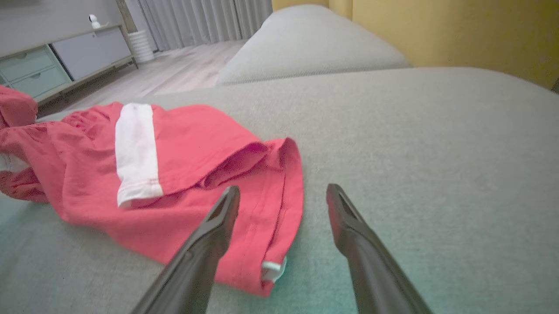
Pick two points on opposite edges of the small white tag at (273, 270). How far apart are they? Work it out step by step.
Physical span ≈ 1.4 cm
Endpoints: (261, 270), (284, 270)
Apparent span = 284 − 261 = 23 px
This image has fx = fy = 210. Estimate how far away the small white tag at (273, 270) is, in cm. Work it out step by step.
Depth = focal length × physical span / apparent span = 210 × 1.4 / 23 = 12.8 cm
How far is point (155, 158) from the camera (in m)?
0.195
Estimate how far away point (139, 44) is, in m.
2.706
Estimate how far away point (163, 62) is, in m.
2.691
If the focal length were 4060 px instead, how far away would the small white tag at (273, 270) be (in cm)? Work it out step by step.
Depth = focal length × physical span / apparent span = 4060 × 1.4 / 23 = 247.1 cm
